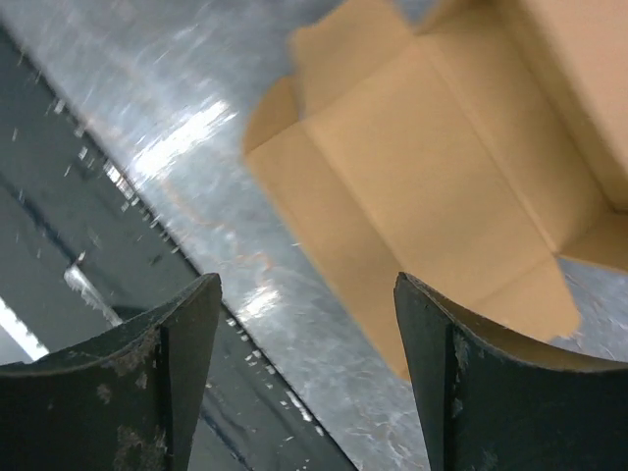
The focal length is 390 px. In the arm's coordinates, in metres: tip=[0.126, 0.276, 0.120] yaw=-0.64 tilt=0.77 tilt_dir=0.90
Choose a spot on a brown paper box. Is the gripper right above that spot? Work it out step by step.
Brown paper box: pixel (452, 152)
Where the gripper would land: (303, 244)
Error right in the picture ≈ 0.099 m
Error up in the picture ≈ 0.060 m
Picture right, in the arm's axes = (cos(yaw), sin(yaw)) = (cos(-0.64), sin(-0.64)) = (0.802, -0.597)
Picture up, in the arm's axes = (-sin(yaw), cos(yaw)) = (0.597, 0.802)
Move = error right × picture right + error up × picture up = 0.099 × (0.802, -0.597) + 0.060 × (0.597, 0.802) = (0.115, -0.011) m
Goal = tip + move = (0.126, 0.276) + (0.115, -0.011) = (0.241, 0.265) m
Length of the move = √(0.115² + (-0.011)²) = 0.116 m
Lined up (within 0.02 m)? 0.116 ≥ 0.02, so no
